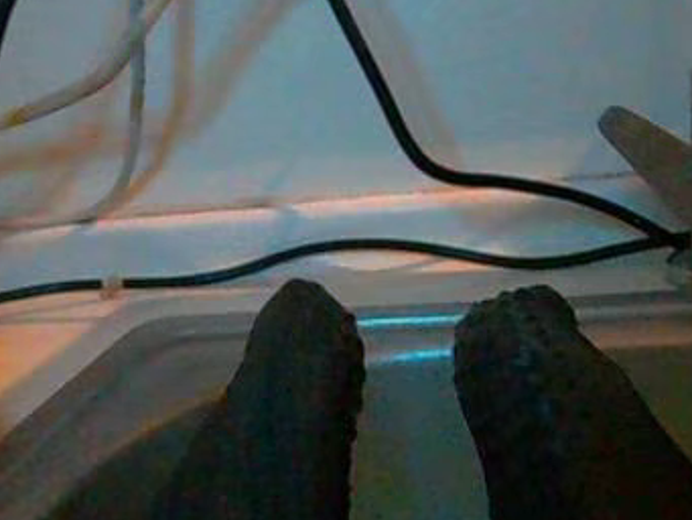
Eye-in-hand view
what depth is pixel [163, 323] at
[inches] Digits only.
14.2

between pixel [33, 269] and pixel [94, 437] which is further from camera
pixel [33, 269]

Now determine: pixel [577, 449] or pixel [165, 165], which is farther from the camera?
pixel [165, 165]

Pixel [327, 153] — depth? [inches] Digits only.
15.7

